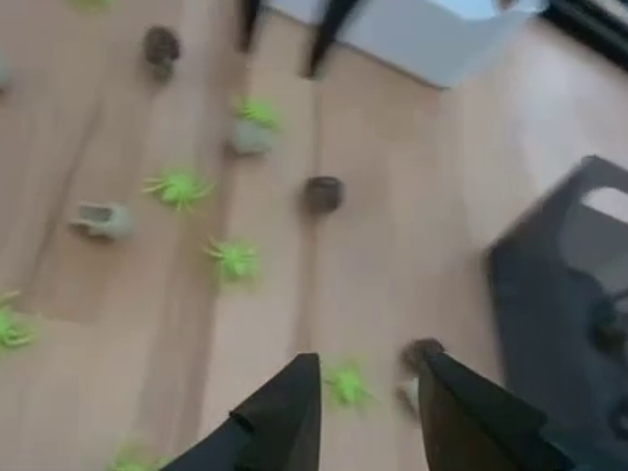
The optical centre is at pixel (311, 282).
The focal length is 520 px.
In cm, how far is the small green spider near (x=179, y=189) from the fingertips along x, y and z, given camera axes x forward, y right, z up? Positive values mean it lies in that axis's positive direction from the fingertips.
[13.7, -7.4, 6.2]
